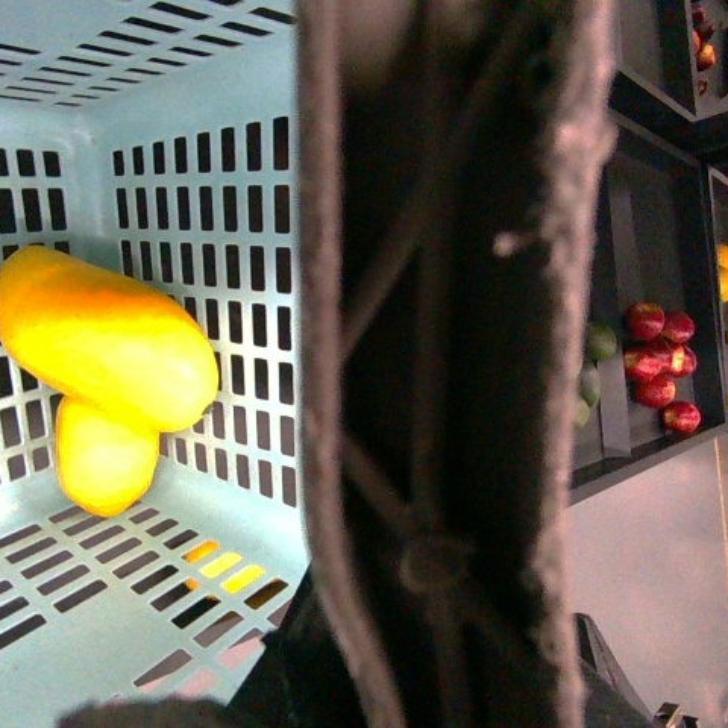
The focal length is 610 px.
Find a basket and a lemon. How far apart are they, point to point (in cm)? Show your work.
Basket: at (109, 132), depth ≈ 29.7 cm
Lemon: at (106, 455), depth ≈ 30.0 cm
Difference across the image ≈ 16.0 cm
Depth difference = 30.0 - 29.7 = 0.3 cm
Straight-line distance = √(difference across the image² + depth difference²) = √(16.0² + 0.3²) = 16.0 cm
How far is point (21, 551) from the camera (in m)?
0.289
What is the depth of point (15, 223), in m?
0.287
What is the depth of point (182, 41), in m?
0.214
